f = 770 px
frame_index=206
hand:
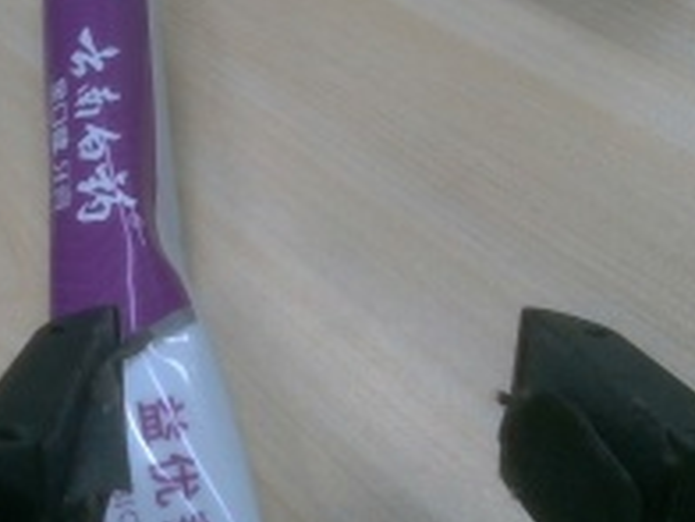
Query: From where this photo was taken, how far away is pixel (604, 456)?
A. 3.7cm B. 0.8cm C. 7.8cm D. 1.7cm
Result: C. 7.8cm
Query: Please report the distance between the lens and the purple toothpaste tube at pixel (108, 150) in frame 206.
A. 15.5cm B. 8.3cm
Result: A. 15.5cm
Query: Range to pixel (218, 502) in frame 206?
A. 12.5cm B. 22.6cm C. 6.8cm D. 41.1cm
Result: A. 12.5cm
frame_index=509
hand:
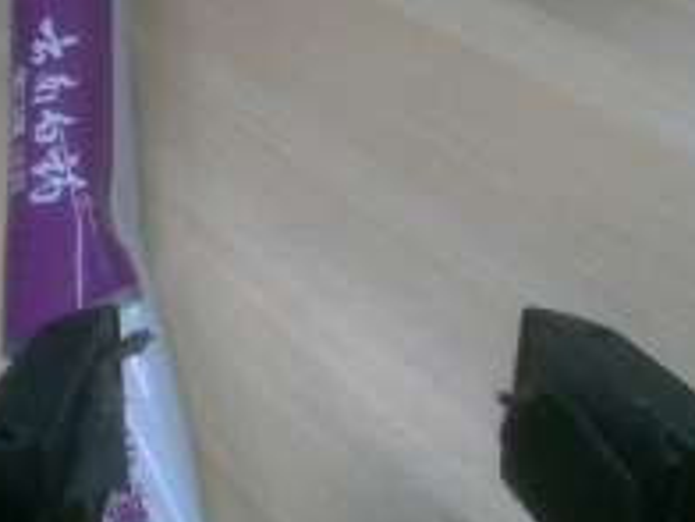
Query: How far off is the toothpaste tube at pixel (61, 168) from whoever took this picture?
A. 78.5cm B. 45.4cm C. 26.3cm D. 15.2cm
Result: D. 15.2cm
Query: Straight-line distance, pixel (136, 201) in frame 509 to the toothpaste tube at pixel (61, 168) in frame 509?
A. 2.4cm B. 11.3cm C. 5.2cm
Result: A. 2.4cm
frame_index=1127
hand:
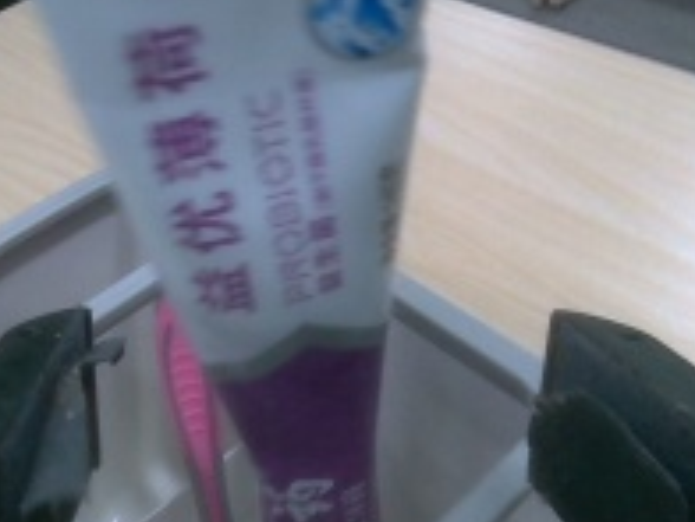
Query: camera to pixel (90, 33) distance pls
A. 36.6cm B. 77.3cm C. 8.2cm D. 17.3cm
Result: C. 8.2cm
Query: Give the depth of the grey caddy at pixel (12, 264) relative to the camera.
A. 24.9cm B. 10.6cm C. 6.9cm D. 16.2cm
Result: D. 16.2cm
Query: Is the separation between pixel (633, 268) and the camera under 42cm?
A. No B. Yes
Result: B. Yes
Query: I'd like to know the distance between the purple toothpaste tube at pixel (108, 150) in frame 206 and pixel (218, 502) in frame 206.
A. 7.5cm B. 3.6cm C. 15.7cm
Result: A. 7.5cm
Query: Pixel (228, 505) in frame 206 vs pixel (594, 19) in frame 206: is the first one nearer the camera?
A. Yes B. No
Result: A. Yes
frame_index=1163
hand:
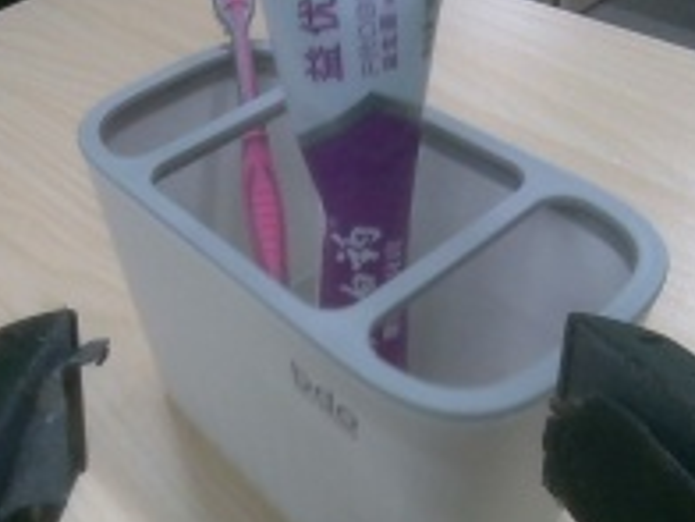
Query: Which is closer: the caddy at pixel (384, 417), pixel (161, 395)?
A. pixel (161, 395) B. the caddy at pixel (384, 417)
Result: B. the caddy at pixel (384, 417)
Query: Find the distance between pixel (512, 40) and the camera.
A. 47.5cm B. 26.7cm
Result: A. 47.5cm
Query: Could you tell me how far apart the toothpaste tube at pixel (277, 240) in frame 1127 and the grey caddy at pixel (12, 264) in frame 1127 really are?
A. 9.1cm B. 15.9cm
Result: A. 9.1cm
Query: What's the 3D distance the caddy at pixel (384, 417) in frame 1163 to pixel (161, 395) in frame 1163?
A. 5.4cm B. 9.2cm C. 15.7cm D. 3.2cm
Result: C. 15.7cm
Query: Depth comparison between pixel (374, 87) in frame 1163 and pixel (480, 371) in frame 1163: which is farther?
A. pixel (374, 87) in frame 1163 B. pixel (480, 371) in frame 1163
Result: B. pixel (480, 371) in frame 1163
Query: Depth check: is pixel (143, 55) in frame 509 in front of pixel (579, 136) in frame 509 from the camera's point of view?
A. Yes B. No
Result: B. No
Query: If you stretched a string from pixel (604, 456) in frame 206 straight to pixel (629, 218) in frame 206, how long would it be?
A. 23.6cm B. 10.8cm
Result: B. 10.8cm
